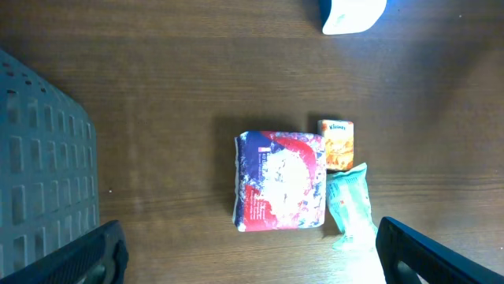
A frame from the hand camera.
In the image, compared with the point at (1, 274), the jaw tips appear higher.
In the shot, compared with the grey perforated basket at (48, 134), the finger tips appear lower.
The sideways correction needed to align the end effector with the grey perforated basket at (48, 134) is 20.2cm to the left.
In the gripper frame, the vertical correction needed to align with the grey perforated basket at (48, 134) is 3.1cm down.
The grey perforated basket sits 25.0cm from the camera.
